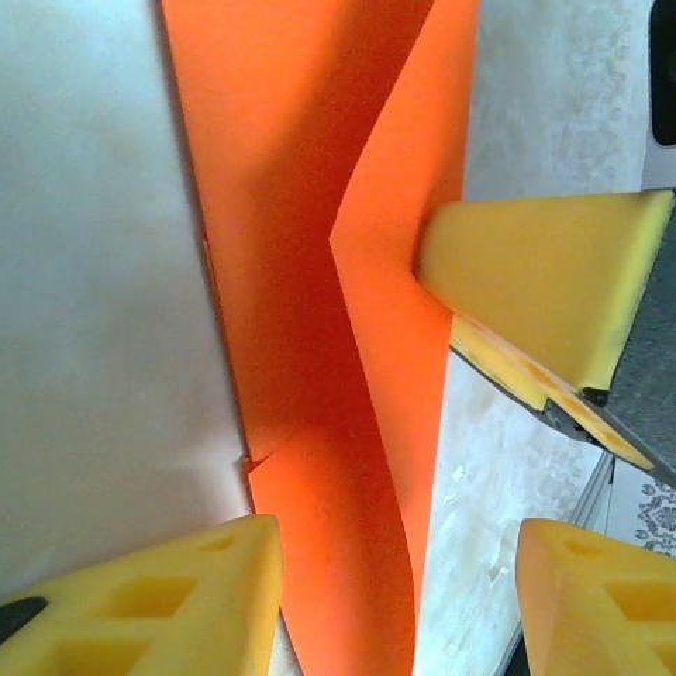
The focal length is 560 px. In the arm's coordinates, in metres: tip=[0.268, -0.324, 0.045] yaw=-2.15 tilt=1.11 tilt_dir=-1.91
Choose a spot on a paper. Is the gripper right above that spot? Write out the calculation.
Paper: pixel (307, 282)
Where the gripper would land: (278, 507)
Gap right in the picture: about 0.008 m
Gap up in the picture: about 0.042 m
Picture right, in the arm's axes = (cos(yaw), sin(yaw)) = (cos(-2.15), sin(-2.15)) = (-0.547, -0.837)
Picture up, in the arm's axes = (-sin(yaw), cos(yaw)) = (0.837, -0.547)
Move = gap right * picture right + gap up * picture up = 0.008 * (-0.547, -0.837) + 0.042 * (0.837, -0.547) = (0.031, -0.030) m
New position = tip + move = (0.268, -0.324) + (0.031, -0.030) = (0.299, -0.354) m
Length of the move = sqrt(0.031^2 + (-0.030)^2) = 0.043 m
Lined up (within 0.02 m)? 0.043 >= 0.02, so no
